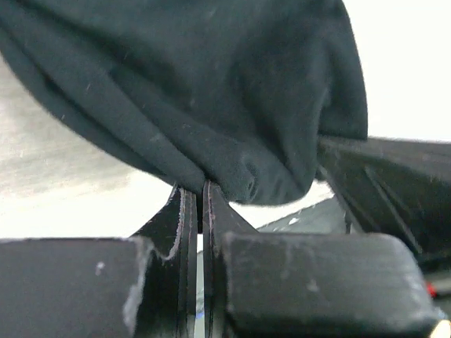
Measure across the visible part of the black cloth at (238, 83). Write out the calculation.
Real span ≈ 19.6 cm
Endpoints: (23, 83), (363, 83)
Span in the image = 363 − 23 = 340 px
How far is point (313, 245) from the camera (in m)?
0.034
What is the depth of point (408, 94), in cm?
38.8
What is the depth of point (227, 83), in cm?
20.3
